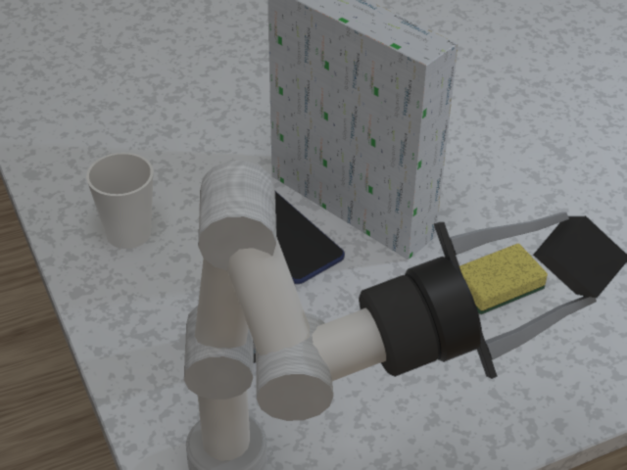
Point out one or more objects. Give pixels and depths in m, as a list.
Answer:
- box (361, 115): 1.233 m

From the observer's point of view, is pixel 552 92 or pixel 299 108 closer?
pixel 299 108

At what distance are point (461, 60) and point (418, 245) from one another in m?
0.397

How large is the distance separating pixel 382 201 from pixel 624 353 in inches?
12.36

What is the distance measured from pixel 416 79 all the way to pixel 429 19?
1.848 ft

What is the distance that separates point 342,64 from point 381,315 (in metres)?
0.417

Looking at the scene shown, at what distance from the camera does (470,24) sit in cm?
166.7

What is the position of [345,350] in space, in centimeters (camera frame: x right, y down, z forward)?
(2.5, 9.0, 87.9)

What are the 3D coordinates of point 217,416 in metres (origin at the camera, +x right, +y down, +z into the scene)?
(-0.087, 0.165, 1.023)

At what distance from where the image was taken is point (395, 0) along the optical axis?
171.3cm

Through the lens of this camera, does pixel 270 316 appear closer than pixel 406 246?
Yes

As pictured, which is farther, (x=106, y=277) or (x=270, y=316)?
(x=106, y=277)

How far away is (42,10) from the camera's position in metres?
1.686

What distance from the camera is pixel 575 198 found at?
1.394 meters

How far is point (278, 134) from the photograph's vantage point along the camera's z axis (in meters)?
1.359

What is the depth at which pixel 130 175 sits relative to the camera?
1.320 metres

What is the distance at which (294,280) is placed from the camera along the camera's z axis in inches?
50.40

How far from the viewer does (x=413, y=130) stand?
1.187m
